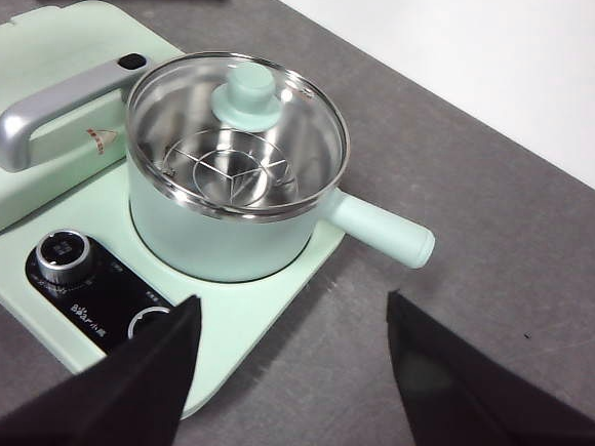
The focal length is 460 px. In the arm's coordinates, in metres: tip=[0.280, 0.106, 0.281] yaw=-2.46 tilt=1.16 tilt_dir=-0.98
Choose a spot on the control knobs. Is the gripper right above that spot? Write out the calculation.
Control knobs: at (63, 253)
Going straight down, the gripper lands: below the picture
Offset right in the picture ~ -0.120 m
Offset up in the picture ~ 0.123 m
Picture right, in the arm's axes = (cos(yaw), sin(yaw)) = (cos(-2.46), sin(-2.46)) = (-0.777, -0.630)
Picture up, in the arm's axes = (-sin(yaw), cos(yaw)) = (0.630, -0.777)
Move = offset right * picture right + offset up * picture up = -0.120 * (-0.777, -0.630) + 0.123 * (0.630, -0.777) = (0.171, -0.020) m
New position = tip + move = (0.280, 0.106) + (0.171, -0.020) = (0.451, 0.086) m
Distance to move = sqrt(0.171**2 + (-0.020)**2) = 0.172 m
Lined up (within 0.02 m)? 0.172 >= 0.02, so no
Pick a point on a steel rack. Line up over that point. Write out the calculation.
Steel rack: at (229, 173)
Going straight down, the gripper lands: below the picture
Offset right in the picture ~ -0.021 m
Offset up in the picture ~ 0.213 m
Picture right, in the arm's axes = (cos(yaw), sin(yaw)) = (cos(-2.46), sin(-2.46)) = (-0.777, -0.630)
Picture up, in the arm's axes = (-sin(yaw), cos(yaw)) = (0.630, -0.777)
Move = offset right * picture right + offset up * picture up = -0.021 * (-0.777, -0.630) + 0.213 * (0.630, -0.777) = (0.151, -0.152) m
New position = tip + move = (0.280, 0.106) + (0.151, -0.152) = (0.431, -0.046) m
Distance to move = sqrt(0.151**2 + (-0.152)**2) = 0.214 m
Lined up before the move (within 0.02 m)? 0.214 >= 0.02, so no
